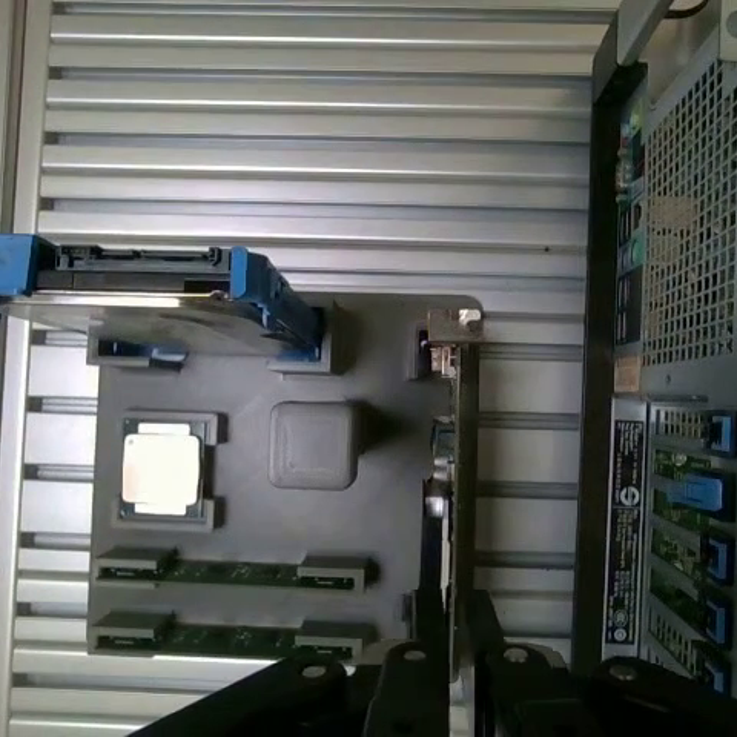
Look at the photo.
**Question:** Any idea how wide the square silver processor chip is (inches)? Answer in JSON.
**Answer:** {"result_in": 1.7}

